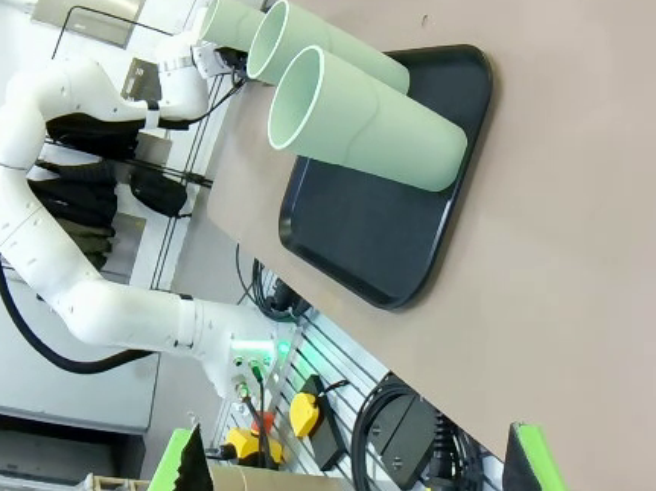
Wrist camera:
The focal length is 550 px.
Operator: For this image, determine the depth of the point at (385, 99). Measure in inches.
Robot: 16.6 inches
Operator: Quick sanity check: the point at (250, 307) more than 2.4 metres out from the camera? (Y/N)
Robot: N
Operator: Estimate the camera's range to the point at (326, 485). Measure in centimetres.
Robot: 74.9 centimetres
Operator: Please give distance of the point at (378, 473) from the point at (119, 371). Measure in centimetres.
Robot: 415.4 centimetres
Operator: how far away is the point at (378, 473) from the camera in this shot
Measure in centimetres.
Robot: 69.4 centimetres
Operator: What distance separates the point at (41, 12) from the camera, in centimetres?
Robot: 356.9 centimetres
